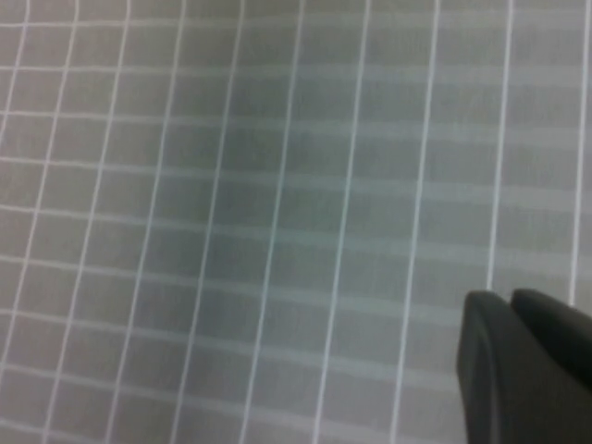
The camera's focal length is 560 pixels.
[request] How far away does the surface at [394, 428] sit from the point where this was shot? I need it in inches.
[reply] 14.1
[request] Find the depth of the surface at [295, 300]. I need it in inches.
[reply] 15.3
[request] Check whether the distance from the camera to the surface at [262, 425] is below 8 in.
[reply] no
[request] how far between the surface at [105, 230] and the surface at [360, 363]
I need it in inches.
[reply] 8.6
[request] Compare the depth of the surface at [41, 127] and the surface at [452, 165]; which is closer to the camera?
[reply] surface at [452, 165]
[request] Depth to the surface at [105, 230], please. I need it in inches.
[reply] 17.1
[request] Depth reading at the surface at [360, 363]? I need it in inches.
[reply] 14.6
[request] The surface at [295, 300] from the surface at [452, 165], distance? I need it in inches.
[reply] 5.6
